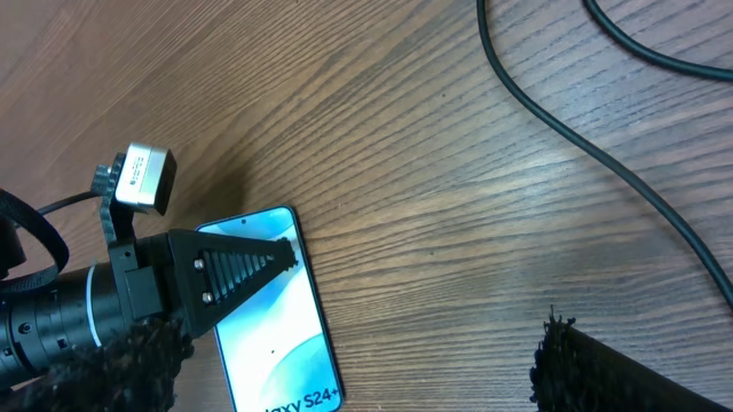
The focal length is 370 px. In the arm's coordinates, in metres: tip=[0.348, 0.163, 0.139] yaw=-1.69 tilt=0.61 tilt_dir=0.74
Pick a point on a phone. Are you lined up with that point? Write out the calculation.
Phone: pixel (276, 350)
Where the gripper would land if it went straight down: (479, 253)
Error right in the image ≈ -0.150 m
Error up in the image ≈ -0.087 m
Image right, in the arm's axes = (cos(yaw), sin(yaw)) = (cos(-1.69), sin(-1.69)) = (-0.119, -0.993)
Image up, in the arm's axes = (-sin(yaw), cos(yaw)) = (0.993, -0.119)
Move = error right × image right + error up × image up = -0.150 × (-0.119, -0.993) + (-0.087) × (0.993, -0.119) = (-0.069, 0.159) m
Goal = tip + move = (0.348, 0.163) + (-0.069, 0.159) = (0.279, 0.322) m
Distance to move = √((-0.069)² + 0.159²) = 0.173 m
Lined up (within 0.02 m)? 0.173 ≥ 0.02, so no
